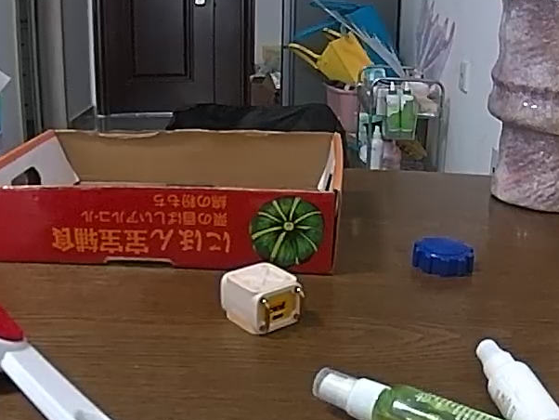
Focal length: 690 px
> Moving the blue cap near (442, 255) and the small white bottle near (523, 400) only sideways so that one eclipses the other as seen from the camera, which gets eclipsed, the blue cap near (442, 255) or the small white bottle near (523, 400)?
The blue cap.
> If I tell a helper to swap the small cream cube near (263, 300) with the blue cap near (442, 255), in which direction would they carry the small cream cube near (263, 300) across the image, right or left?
Right.
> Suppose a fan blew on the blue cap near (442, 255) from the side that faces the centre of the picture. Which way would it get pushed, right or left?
Right.
